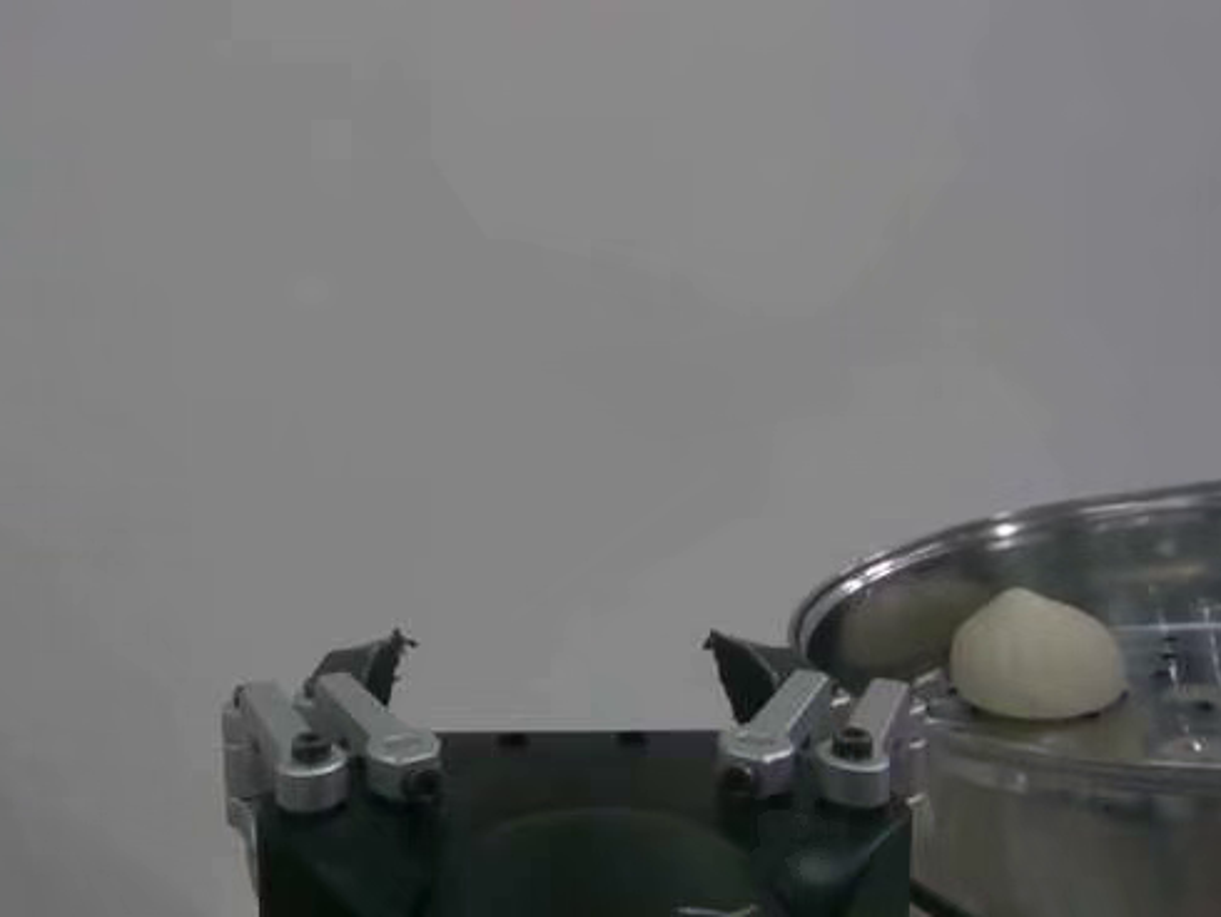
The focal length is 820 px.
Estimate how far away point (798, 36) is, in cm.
58.2
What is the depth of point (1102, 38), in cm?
58.0
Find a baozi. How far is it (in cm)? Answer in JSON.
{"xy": [1037, 651], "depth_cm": 38.0}
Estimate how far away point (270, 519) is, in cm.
63.6
